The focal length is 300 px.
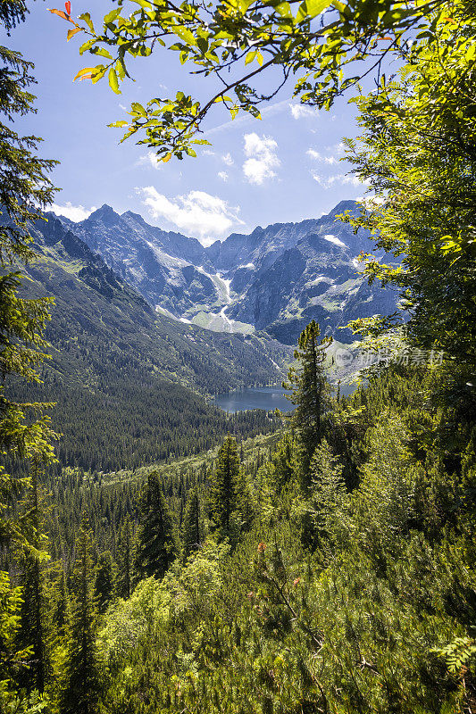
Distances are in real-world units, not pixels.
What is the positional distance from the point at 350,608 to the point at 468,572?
2145 millimetres

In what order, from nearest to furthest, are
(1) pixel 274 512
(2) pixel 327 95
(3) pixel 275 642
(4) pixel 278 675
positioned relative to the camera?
(2) pixel 327 95
(4) pixel 278 675
(3) pixel 275 642
(1) pixel 274 512

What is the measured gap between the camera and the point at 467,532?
579 cm

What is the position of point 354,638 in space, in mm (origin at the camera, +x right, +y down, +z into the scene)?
(1806, 4384, 4660)

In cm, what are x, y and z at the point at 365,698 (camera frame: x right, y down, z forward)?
(152, 406, 356)

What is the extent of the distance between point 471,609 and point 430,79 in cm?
679

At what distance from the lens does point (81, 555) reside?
17.4 m

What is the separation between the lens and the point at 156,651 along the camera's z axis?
902 centimetres

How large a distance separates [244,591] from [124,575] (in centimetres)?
4066

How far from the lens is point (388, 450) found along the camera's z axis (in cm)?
921

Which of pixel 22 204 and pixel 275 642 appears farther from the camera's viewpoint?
pixel 22 204

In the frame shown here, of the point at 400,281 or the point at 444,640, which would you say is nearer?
the point at 444,640

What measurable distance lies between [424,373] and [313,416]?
627 centimetres

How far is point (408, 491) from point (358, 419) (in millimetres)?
9494

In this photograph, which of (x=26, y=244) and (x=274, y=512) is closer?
(x=26, y=244)

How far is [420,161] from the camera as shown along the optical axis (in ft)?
17.4

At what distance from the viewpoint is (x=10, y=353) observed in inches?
276

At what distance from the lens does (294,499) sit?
15.0 metres

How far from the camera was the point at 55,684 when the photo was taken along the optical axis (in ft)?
41.9

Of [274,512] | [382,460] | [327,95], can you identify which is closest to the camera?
[327,95]

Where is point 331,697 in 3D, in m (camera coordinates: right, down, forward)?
(1.16, 4.20, 3.69)

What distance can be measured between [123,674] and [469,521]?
1105 cm

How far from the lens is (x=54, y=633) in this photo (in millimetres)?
15969
